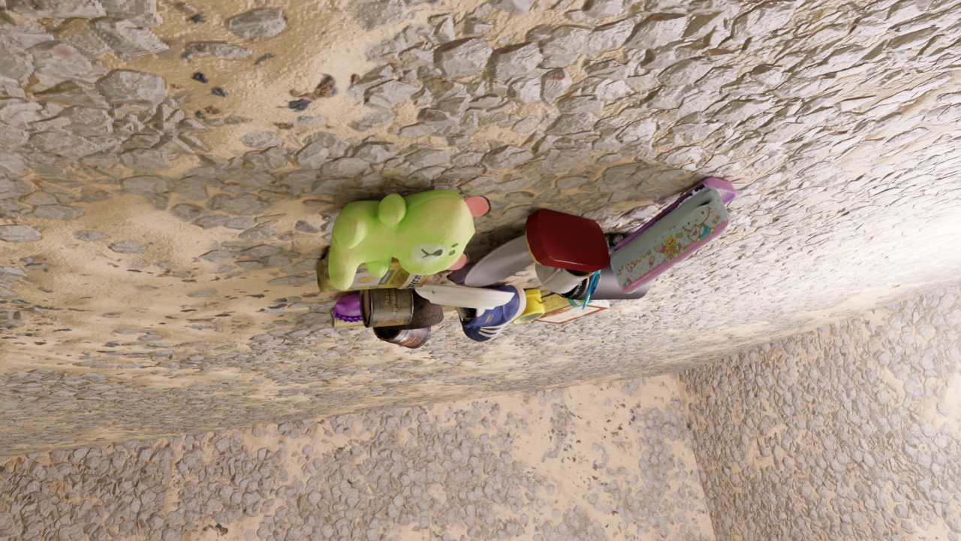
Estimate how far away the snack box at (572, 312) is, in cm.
158.5
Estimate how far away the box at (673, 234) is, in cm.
107.0
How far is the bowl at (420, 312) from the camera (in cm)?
128.9
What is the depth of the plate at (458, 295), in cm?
123.2
